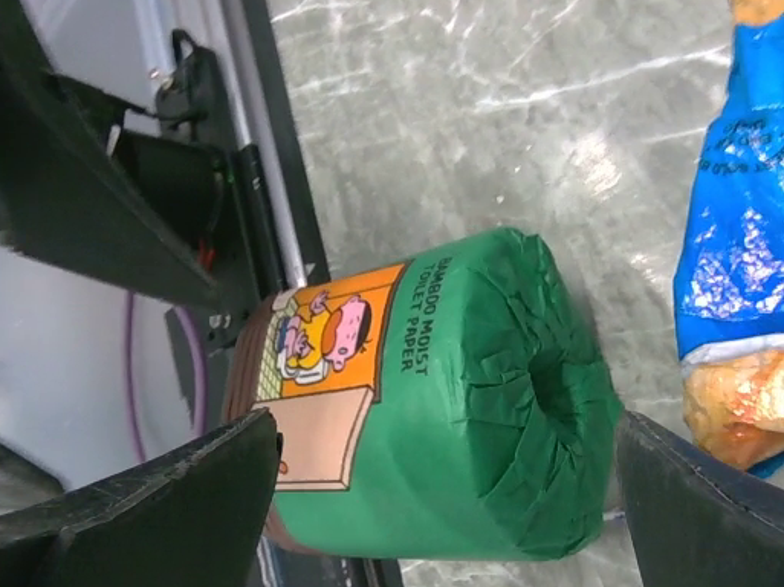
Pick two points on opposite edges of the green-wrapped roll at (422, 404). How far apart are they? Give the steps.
Physical size ≈ 9.6 cm
Endpoints: (382, 269), (469, 558)
Apparent size = √((469 − 382)² + (558 − 269)²) = 302 px
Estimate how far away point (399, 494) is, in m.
0.176
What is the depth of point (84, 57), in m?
0.512
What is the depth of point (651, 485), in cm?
11.9
